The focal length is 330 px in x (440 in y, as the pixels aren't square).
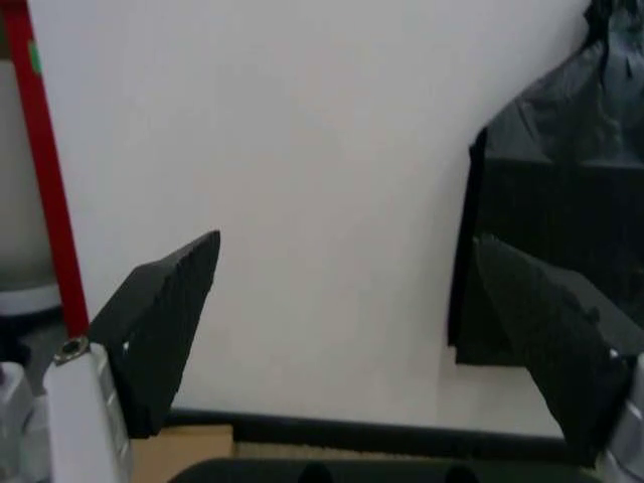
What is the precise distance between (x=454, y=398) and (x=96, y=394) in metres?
0.63

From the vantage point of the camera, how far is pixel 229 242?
51.2 cm

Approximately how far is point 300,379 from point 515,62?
492 mm

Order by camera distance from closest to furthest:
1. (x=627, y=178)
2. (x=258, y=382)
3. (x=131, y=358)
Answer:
(x=131, y=358) → (x=627, y=178) → (x=258, y=382)

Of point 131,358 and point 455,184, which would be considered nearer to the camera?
point 131,358

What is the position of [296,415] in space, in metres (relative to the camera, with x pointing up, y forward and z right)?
(-0.236, 0.605, -0.044)

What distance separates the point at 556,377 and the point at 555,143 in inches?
16.84

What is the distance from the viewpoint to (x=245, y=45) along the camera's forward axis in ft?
1.43

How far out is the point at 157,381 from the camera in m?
0.09

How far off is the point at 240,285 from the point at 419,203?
0.972 feet

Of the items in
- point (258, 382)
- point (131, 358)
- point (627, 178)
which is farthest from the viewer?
point (258, 382)

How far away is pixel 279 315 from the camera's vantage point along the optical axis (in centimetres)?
54.7

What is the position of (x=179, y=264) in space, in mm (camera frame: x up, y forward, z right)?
(-4, 95, -41)

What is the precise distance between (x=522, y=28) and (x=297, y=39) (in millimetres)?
296

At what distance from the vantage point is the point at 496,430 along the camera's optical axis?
61.0cm

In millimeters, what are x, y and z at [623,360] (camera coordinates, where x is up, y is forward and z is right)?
(-19, 70, 65)

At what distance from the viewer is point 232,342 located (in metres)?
0.56

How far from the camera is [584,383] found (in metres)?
0.08

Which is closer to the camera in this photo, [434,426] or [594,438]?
[594,438]

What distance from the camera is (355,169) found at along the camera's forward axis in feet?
1.57

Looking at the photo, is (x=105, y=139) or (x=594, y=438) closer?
(x=594, y=438)

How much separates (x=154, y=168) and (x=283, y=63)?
22.2cm

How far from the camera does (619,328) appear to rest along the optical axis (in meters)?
0.08
